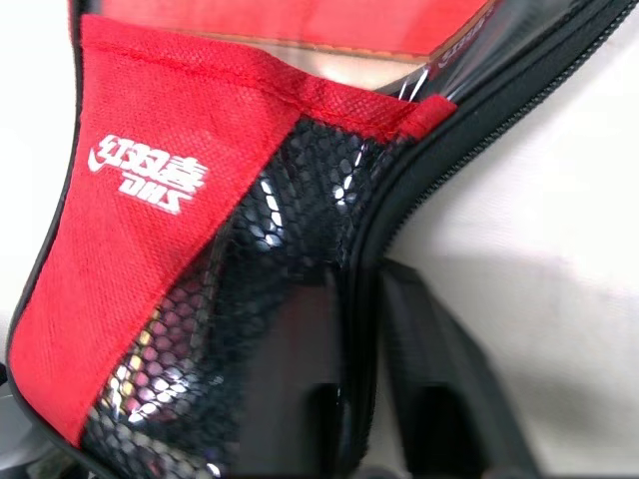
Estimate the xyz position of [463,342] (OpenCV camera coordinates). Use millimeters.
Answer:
(26, 18, 69)

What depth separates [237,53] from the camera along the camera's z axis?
0.100 metres

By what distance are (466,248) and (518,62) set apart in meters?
0.045

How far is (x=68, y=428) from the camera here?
0.355 feet

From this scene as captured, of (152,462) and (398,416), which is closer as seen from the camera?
(398,416)

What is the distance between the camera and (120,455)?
10.4 centimetres

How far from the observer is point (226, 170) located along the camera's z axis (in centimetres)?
9.9

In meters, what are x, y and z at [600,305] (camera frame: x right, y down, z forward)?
(0.067, 0.016, 0.092)

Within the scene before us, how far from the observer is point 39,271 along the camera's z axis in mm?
125

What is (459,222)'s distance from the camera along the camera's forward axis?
10.2cm

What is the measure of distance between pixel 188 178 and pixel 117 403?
0.063m

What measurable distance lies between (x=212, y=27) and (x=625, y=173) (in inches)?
4.81

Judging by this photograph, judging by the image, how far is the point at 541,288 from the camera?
9.5cm

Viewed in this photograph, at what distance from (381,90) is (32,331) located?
4.88 inches

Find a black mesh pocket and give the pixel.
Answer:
(260,260)

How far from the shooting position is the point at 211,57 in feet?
0.340

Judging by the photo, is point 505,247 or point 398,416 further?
point 505,247
